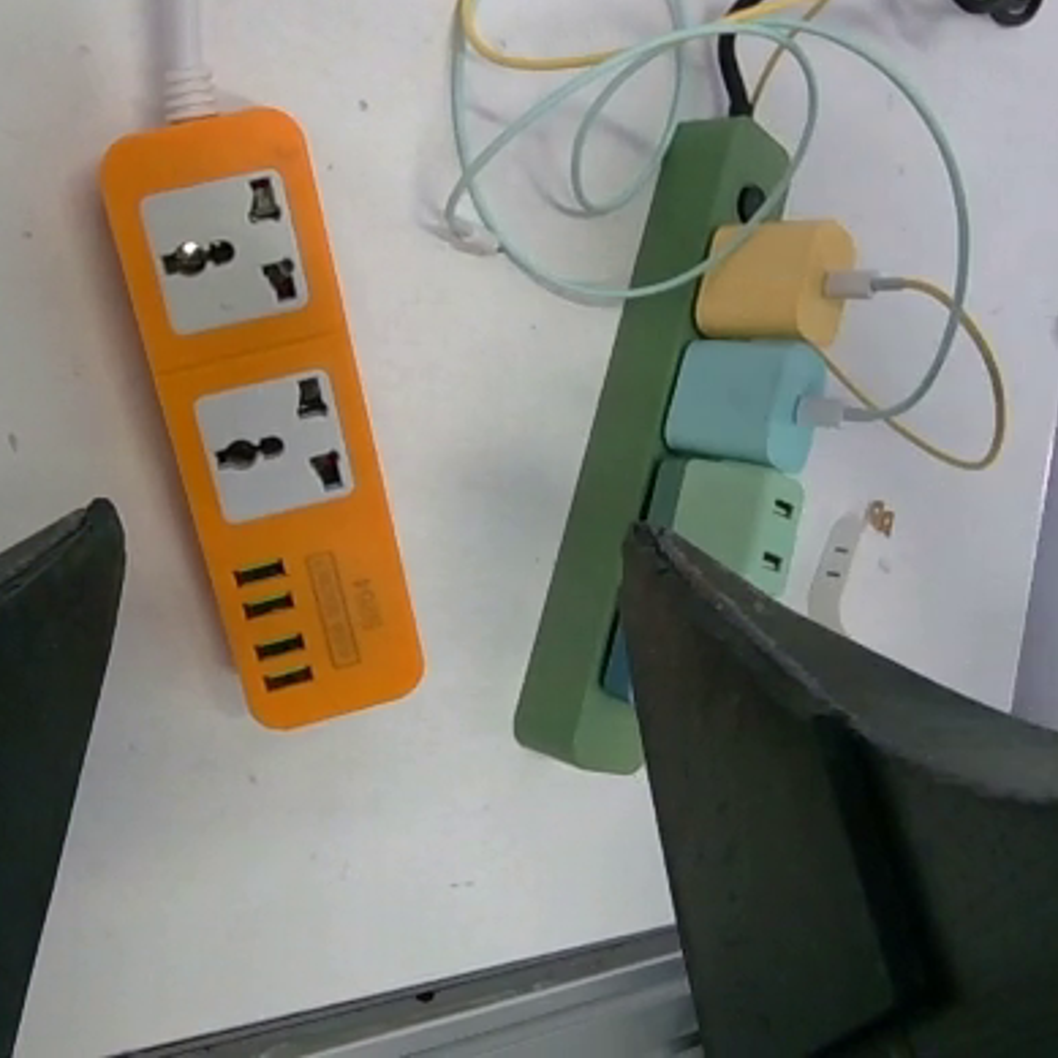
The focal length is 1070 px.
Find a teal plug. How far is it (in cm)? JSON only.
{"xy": [738, 393], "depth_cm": 36.1}
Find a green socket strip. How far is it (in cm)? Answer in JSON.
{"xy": [575, 724], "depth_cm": 36.8}
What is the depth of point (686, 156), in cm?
40.7
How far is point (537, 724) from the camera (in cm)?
38.0
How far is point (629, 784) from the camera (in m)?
0.44
